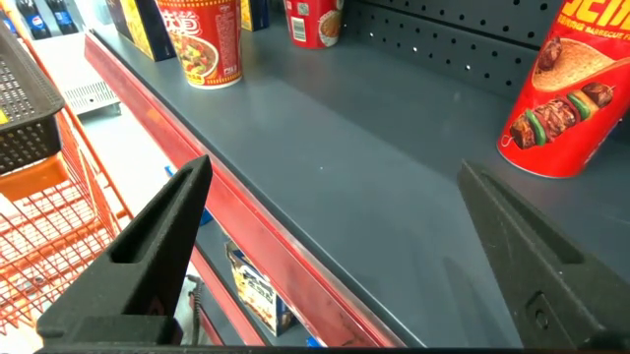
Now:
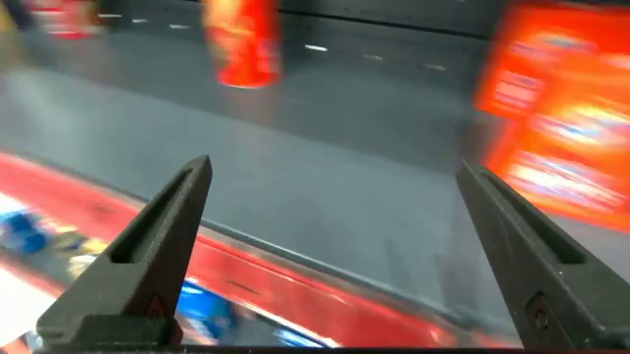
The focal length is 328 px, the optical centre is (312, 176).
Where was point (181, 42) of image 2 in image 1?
[421, 74]
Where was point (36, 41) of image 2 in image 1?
[269, 45]
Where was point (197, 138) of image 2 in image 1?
[472, 234]
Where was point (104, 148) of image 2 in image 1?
[359, 214]
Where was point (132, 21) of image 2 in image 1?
[369, 35]
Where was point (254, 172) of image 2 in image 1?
hidden
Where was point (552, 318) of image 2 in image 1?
on the gripper
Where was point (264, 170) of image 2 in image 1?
hidden
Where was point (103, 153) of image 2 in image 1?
[359, 222]
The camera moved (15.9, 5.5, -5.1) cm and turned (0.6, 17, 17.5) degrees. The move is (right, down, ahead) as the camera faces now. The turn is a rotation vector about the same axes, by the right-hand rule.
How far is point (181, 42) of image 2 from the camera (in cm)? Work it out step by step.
In image 1: (421, 74)
Lens distortion: small
With the camera's turn undone = (421, 74) rotated by (-0.6, -17, -17.5) degrees = (288, 69)
Disparity in x = 288 - 181 = 107 px
Pixels from centre = 288 - 312 = -24 px
Depth = (focal length * move right - pixels from centre * move ahead) / disparity = (328 * 15.9 - (-24) * (-5.1)) / 107 = (5215.2 - 122.4) / 107 = 5092.8 / 107 = 47.6 cm
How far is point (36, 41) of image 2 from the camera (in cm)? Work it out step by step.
In image 1: (269, 45)
Lens distortion: small
With the camera's turn undone = (269, 45) rotated by (-0.6, -17, -17.5) degrees = (122, 72)
Disparity in x = 122 - 36 = 86 px
Pixels from centre = 122 - 312 = -190 px
Depth = (focal length * move right - pixels from centre * move ahead) / disparity = (328 * 15.9 - (-190) * (-5.1)) / 86 = (5215.2 - 969) / 86 = 4246.2 / 86 = 49.4 cm
